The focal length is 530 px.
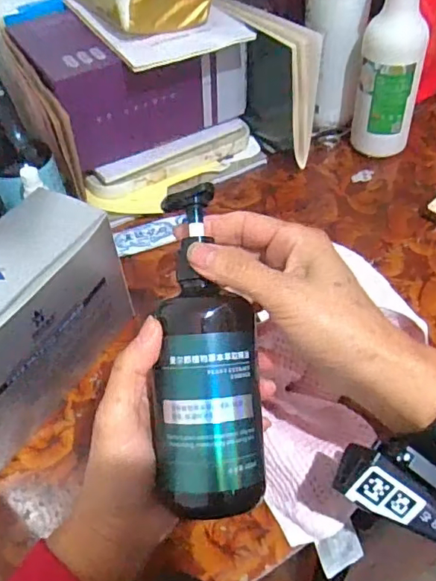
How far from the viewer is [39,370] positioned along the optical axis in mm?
370

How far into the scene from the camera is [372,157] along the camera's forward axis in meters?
0.616

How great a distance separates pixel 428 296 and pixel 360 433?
168 millimetres

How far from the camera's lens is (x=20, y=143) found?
45.0 centimetres

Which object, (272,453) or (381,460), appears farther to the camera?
(272,453)

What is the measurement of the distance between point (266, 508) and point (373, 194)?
1.171ft

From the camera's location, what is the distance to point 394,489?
0.904ft

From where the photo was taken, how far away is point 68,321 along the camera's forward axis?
1.247 ft

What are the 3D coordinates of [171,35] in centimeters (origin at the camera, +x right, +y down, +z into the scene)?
(-4.4, -24.6, 51.6)

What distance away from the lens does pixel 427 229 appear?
0.531m

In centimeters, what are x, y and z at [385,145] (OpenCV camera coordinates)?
(18.9, -16.3, 59.9)

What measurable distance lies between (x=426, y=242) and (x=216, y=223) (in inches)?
11.32

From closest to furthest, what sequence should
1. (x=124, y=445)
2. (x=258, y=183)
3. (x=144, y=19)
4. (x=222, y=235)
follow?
(x=124, y=445) → (x=222, y=235) → (x=144, y=19) → (x=258, y=183)

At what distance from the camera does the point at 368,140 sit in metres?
0.601

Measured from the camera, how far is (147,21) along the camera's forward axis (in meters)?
0.494

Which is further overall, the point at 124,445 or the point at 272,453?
the point at 272,453

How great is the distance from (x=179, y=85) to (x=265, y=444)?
373mm

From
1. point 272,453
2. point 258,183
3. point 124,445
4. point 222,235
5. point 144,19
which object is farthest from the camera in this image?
point 258,183

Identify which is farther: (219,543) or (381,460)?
(219,543)

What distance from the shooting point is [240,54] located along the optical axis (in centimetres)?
56.0

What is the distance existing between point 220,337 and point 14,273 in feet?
0.500

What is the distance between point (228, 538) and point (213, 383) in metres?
0.127

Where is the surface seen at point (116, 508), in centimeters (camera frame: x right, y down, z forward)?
(-5.2, 11.3, 27.3)
